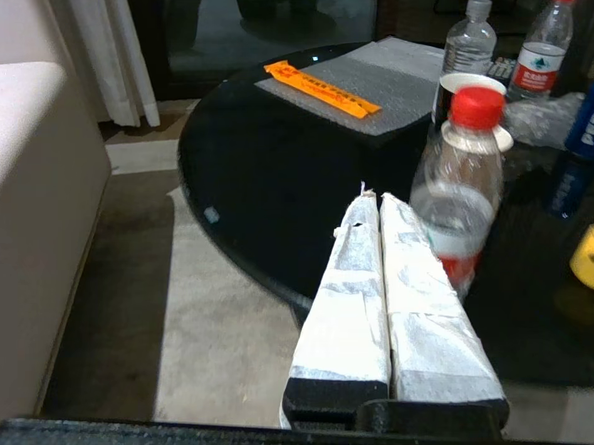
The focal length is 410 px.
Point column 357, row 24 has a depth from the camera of 1692 millimeters.
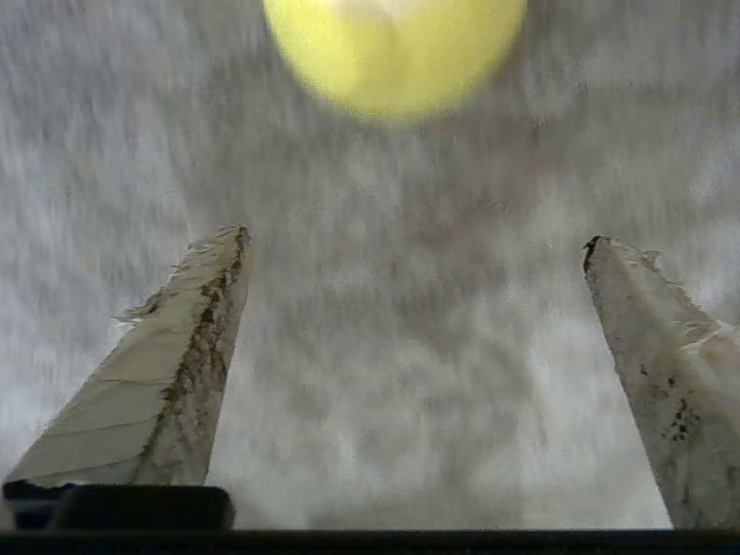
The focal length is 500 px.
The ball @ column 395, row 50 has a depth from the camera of 122 millimeters.
